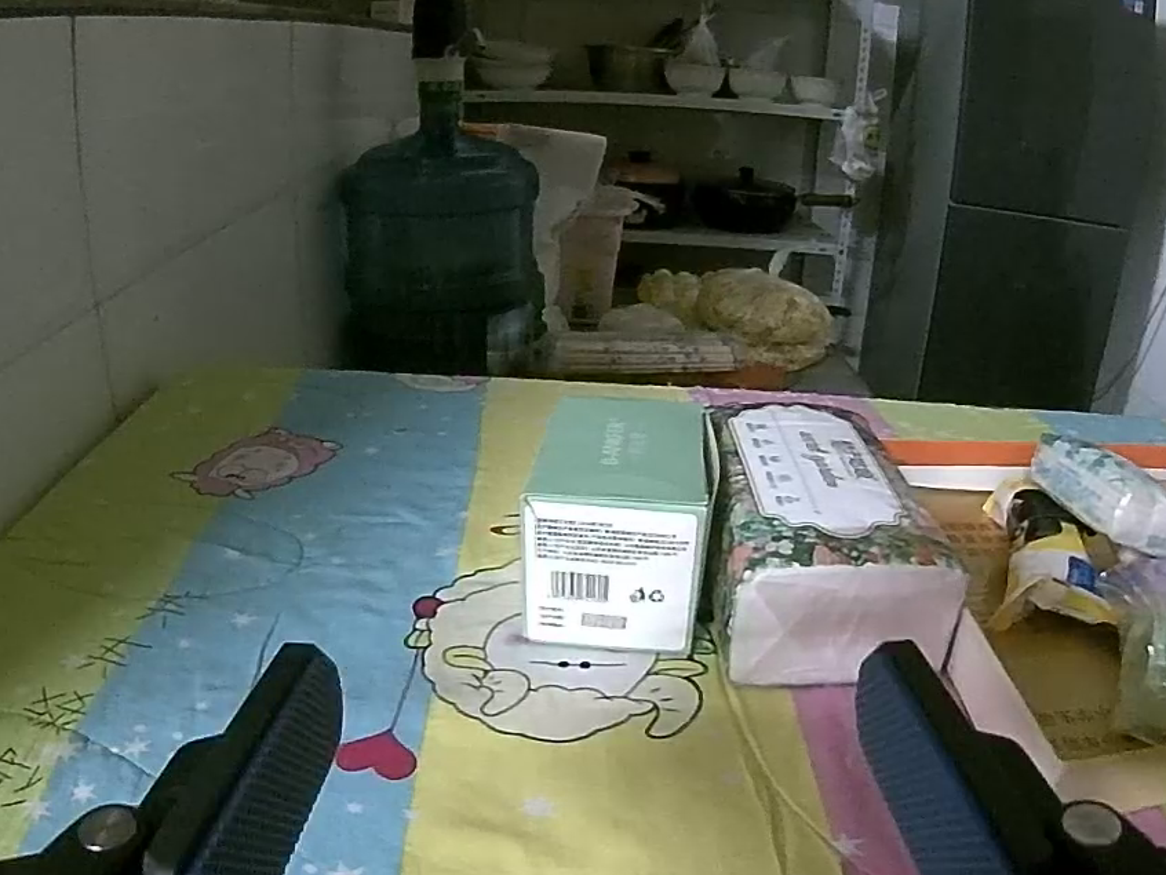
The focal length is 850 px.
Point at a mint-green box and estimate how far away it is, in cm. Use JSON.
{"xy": [615, 507], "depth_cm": 28.8}
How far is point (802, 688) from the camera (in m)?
0.295
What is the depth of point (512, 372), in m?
1.106
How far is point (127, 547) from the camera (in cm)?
35.3
